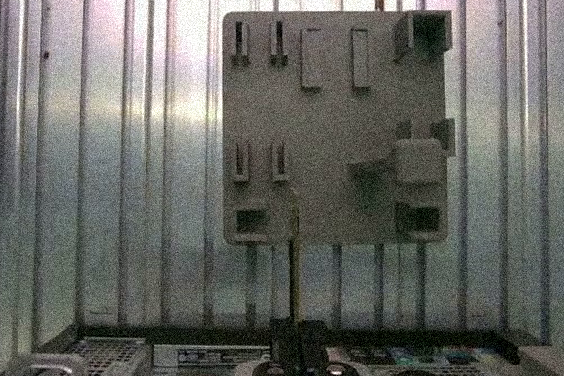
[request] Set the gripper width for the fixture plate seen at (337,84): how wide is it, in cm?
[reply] 20.0 cm
